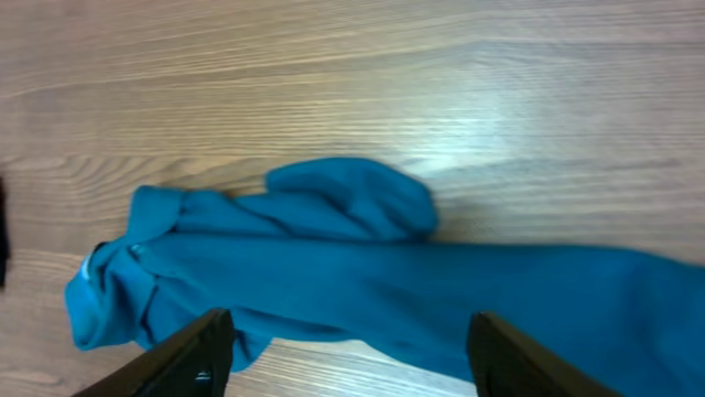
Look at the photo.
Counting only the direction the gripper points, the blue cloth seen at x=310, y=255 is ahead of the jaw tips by 0.194 m.
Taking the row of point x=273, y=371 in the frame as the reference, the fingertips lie above it.
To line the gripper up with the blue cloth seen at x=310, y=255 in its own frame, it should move 0.036 m to the left and 0.107 m down.
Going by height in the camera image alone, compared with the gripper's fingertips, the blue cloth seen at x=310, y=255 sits higher.
